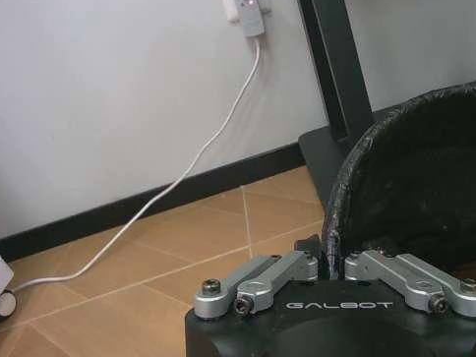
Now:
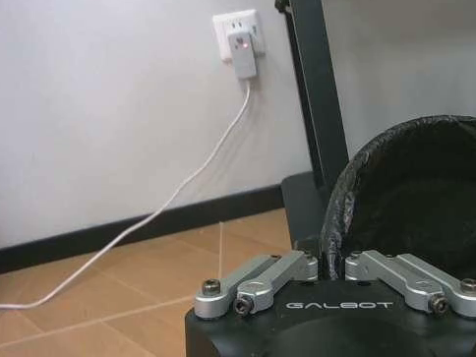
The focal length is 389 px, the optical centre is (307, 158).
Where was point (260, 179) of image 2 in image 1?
[276, 139]
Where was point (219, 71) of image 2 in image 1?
[227, 32]
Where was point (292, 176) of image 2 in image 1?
[309, 133]
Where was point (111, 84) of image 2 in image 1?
[121, 54]
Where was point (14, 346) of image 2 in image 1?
[62, 313]
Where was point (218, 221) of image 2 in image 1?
[239, 185]
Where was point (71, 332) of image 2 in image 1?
[113, 296]
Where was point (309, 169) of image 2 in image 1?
[325, 124]
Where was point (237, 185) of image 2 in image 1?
[254, 147]
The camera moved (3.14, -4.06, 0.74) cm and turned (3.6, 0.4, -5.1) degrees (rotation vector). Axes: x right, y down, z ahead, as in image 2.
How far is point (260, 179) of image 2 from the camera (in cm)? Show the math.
Same point in image 1: (276, 139)
Lens distortion: small
Corrected for the turn = (276, 139) rotated by (-3.6, -0.4, 5.1) degrees = (274, 161)
Parallax in y = 161 - 179 = -18 px
Pixels from centre = 161 - 158 = 3 px
Depth = (focal length * move down - pixels from centre * move ahead) / parallax = (389 * (-4.06) - 3 * 0.74) / (-18) = (-1579.34 - 2.22) / (-18) = -1581.56 / (-18) = 87.9 cm
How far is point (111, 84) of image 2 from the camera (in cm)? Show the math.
Same point in image 1: (121, 54)
Lens distortion: small
Corrected for the turn = (121, 54) rotated by (-3.6, -0.4, 5.1) degrees = (129, 64)
Parallax in y = 64 - 84 = -20 px
Pixels from centre = 64 - 158 = -94 px
Depth = (focal length * move down - pixels from centre * move ahead) / parallax = (389 * (-4.06) - (-94) * 0.74) / (-20) = (-1579.34 - (-69.56)) / (-20) = -1509.78 / (-20) = 75.5 cm
